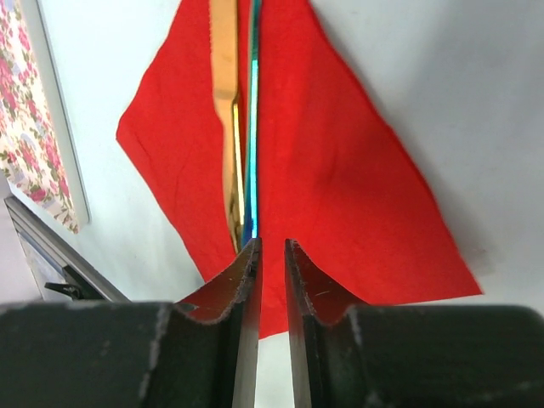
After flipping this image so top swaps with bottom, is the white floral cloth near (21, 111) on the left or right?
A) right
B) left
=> B
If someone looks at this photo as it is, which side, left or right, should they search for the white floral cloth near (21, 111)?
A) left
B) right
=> A
